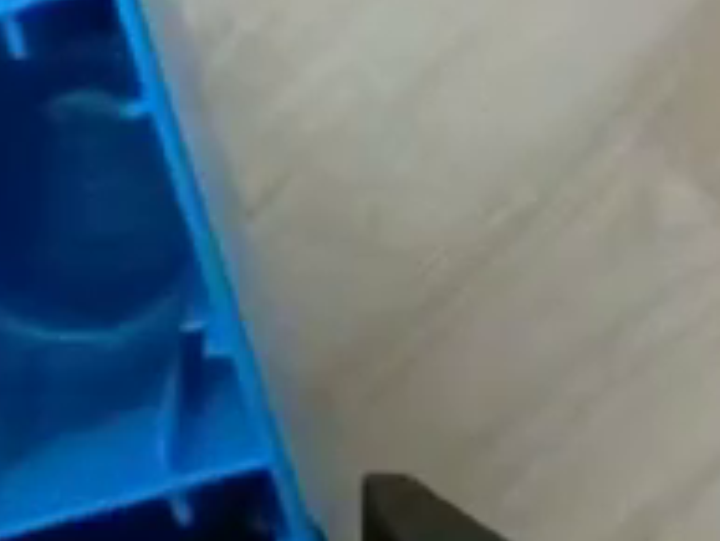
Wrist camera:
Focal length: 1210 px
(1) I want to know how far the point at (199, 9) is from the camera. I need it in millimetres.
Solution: Maybe 141 mm.
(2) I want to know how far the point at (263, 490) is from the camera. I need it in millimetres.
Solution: Maybe 91 mm.
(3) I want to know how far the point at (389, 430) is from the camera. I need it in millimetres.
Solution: Maybe 151 mm.
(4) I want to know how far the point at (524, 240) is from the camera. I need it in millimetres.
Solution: Maybe 154 mm.
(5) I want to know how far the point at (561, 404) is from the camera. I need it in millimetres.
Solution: Maybe 157 mm.
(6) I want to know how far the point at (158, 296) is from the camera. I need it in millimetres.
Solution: Maybe 133 mm.
